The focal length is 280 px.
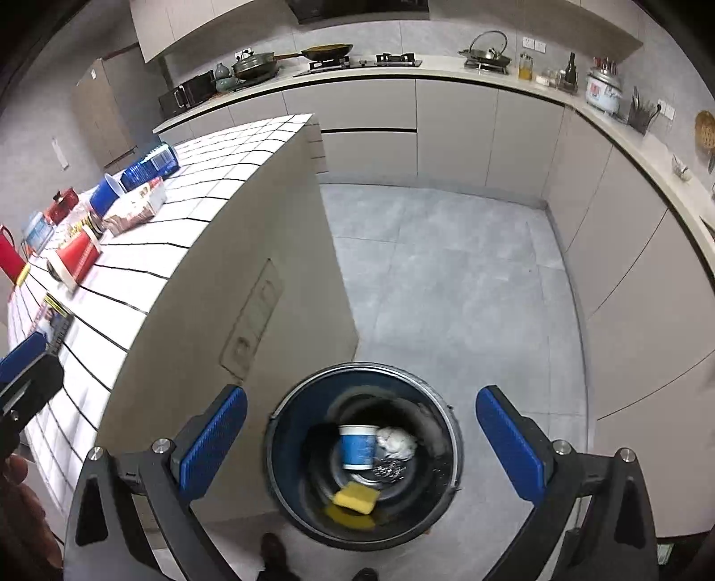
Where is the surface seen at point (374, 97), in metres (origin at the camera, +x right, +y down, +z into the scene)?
(0.076, -1.137, 1.167)

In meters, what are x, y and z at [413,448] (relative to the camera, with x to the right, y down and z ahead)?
(0.103, 0.270, 0.472)

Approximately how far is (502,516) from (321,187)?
2.078m

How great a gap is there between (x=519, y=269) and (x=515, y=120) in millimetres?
822

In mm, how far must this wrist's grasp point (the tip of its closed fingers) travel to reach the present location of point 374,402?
328

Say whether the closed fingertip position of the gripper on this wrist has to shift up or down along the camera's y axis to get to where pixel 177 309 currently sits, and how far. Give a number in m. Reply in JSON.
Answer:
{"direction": "up", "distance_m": 0.035}

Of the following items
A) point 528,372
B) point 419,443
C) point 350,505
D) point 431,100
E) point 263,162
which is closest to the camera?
point 263,162

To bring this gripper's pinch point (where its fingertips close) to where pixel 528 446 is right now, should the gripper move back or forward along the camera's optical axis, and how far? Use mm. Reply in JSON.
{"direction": "back", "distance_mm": 65}

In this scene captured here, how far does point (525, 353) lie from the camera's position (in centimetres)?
98.4

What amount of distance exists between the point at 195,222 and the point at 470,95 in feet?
4.761

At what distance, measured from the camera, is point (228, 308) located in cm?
33.8

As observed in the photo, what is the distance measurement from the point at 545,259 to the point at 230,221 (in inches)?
59.01

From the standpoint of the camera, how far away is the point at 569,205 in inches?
41.69

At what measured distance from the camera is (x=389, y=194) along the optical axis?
1645 mm

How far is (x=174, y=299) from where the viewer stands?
0.733 feet

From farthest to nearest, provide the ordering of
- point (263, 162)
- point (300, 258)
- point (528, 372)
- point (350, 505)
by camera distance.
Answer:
point (528, 372), point (300, 258), point (350, 505), point (263, 162)

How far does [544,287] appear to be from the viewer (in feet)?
3.735

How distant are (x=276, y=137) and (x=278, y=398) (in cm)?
47.7

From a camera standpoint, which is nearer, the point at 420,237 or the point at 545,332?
the point at 545,332

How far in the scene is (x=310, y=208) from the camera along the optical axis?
52.7 centimetres

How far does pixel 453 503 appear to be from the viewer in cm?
72.3

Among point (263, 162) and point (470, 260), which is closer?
point (263, 162)

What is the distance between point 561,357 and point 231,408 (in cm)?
126.6

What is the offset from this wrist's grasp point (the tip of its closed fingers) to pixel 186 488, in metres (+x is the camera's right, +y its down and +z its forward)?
(-0.049, 0.014, -0.077)

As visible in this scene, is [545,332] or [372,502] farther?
[545,332]

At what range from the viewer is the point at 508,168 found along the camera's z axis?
50.78 inches

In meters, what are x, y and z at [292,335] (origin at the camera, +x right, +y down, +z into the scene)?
(-0.139, 0.057, 0.548)
